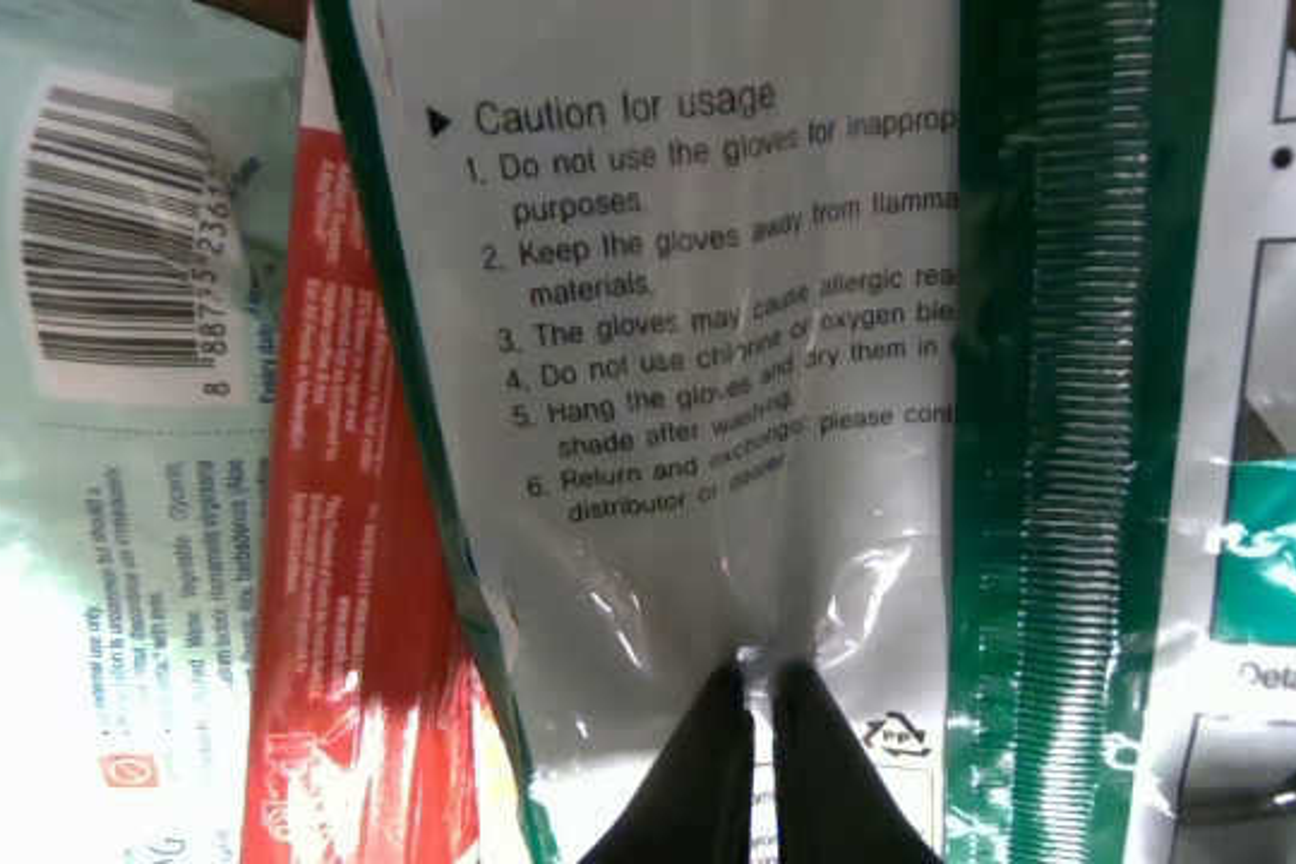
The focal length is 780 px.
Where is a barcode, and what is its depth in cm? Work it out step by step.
Pixel: (128, 229)
Endpoints: (130, 85), (130, 402)
Size in pixels = 402 - 85 = 317 px
True size ≈ 2.8 cm
Distance = focal length × true size / size in pixels = 780 × 2.8 / 317 = 6.9 cm
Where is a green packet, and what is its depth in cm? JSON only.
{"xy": [138, 92], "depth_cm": 6.8}
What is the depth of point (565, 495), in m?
0.077
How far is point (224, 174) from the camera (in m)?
0.070
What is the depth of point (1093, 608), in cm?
7.9
